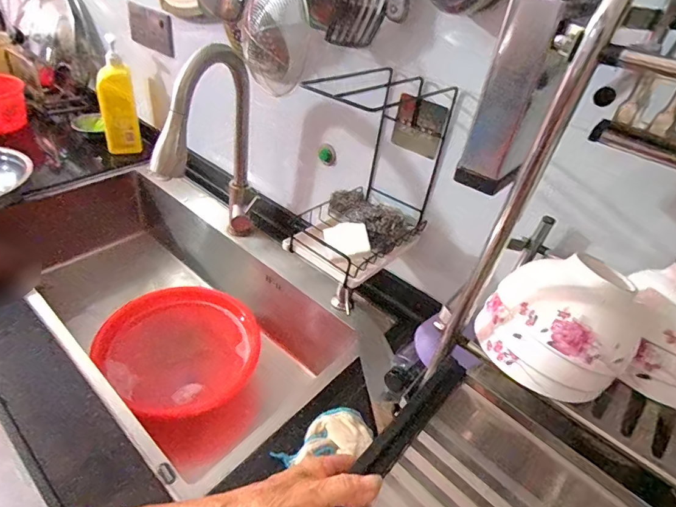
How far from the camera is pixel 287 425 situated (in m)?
0.583

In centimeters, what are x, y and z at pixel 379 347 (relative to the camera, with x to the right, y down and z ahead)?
(7.0, 16.1, 73.2)

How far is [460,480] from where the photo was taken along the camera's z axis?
2.293 feet

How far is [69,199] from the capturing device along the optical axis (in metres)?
0.958

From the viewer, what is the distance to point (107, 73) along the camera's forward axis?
3.229 ft

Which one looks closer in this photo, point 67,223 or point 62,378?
point 62,378

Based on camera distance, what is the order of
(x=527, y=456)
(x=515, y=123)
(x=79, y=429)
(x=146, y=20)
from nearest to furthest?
(x=515, y=123)
(x=79, y=429)
(x=527, y=456)
(x=146, y=20)

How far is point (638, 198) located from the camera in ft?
1.858

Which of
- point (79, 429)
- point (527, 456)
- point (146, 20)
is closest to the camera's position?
point (79, 429)

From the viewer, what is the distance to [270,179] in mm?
871

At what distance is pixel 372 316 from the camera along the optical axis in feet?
2.508

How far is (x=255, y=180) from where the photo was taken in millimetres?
859

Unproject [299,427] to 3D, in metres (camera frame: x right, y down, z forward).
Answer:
(-0.055, 0.243, 0.589)

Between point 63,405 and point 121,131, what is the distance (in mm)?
772

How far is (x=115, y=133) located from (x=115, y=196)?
175 millimetres

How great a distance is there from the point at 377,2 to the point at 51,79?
1.104 m

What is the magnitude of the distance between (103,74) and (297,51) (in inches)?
23.53

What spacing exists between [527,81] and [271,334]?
2.506 ft

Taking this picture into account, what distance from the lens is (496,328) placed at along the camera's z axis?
40.8cm

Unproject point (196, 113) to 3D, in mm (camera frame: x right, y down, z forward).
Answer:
(-372, -366, 1078)

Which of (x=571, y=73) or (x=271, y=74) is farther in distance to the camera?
(x=271, y=74)

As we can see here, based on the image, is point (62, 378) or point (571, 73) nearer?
point (571, 73)

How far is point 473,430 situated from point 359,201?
0.411m
